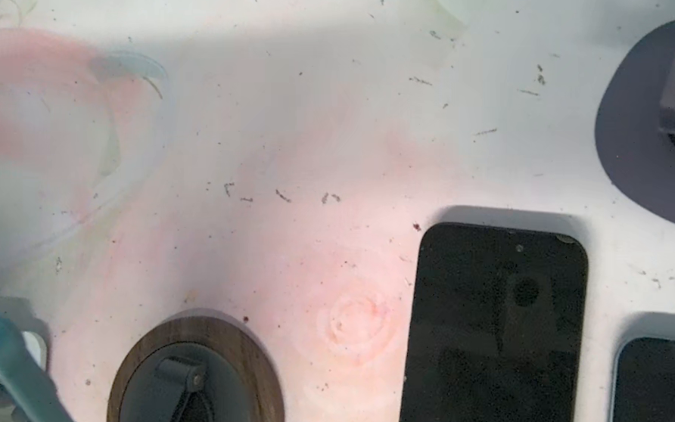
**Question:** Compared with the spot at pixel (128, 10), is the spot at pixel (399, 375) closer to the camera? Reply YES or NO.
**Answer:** YES

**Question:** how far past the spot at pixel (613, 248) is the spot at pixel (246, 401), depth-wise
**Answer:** 3.5 cm

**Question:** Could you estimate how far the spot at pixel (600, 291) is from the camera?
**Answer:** 20.7 cm

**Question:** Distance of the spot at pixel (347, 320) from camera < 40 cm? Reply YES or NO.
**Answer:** YES

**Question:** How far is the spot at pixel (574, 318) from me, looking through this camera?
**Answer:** 20.1 cm

